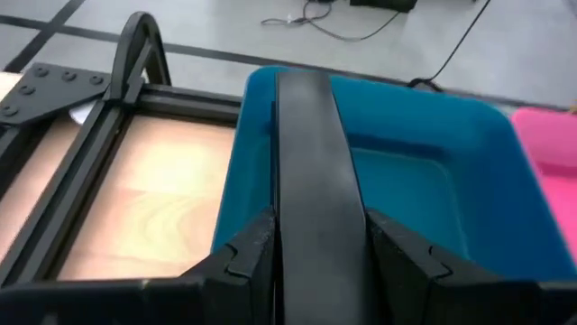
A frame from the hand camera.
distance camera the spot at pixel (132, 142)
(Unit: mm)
Close to 232 mm.

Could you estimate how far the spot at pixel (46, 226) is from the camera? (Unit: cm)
Approximately 16.9 cm.

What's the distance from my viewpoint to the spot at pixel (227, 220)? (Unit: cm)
14.6 cm from the camera.

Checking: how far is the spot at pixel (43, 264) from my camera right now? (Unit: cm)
Close to 15.7 cm.

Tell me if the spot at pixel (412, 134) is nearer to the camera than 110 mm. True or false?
false

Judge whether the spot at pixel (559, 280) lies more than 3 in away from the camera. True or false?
true

